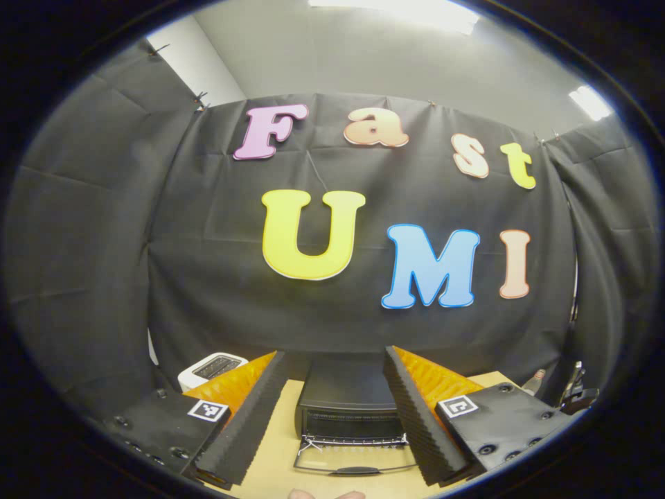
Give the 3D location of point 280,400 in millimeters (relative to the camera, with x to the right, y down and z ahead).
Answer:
(-164, 551, 540)

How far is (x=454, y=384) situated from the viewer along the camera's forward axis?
8.2 cm

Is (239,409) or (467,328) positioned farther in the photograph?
(467,328)

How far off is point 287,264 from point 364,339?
0.380 metres

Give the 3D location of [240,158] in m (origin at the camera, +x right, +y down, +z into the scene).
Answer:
(-0.378, -0.428, 0.784)

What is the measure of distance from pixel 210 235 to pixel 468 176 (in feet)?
3.384

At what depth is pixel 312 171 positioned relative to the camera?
760mm

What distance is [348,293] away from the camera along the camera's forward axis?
68.7cm

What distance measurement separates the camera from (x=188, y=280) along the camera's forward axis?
2.235 feet

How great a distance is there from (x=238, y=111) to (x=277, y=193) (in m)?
0.608

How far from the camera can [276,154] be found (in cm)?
77.8

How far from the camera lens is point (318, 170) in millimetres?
762

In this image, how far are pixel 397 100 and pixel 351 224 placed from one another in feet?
2.489

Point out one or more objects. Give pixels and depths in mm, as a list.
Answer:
- black electric oven (348, 405): 339 mm
- white toaster (210, 367): 453 mm

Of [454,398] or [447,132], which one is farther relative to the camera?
[447,132]

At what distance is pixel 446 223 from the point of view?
0.716 meters

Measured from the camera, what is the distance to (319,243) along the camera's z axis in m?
0.733
